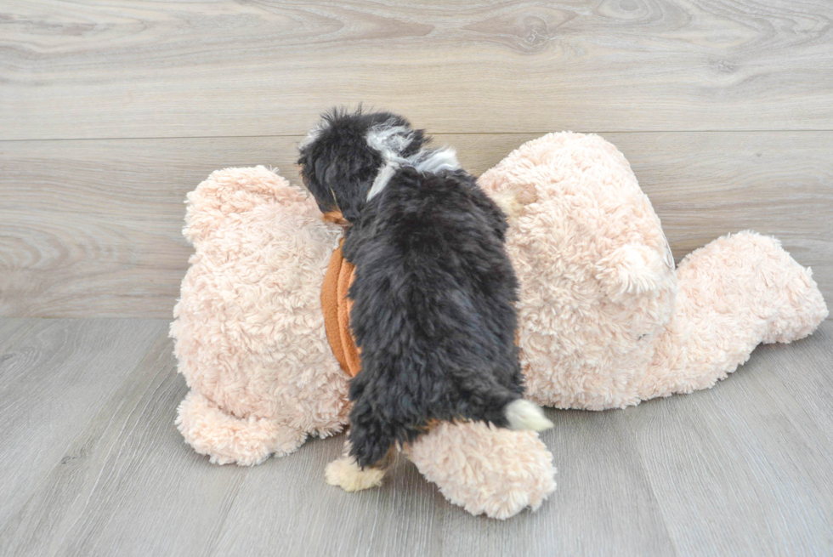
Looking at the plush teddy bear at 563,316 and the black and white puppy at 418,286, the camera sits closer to the black and white puppy.
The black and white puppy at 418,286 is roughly 13 cm across.
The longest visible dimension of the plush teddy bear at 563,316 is 60 cm.
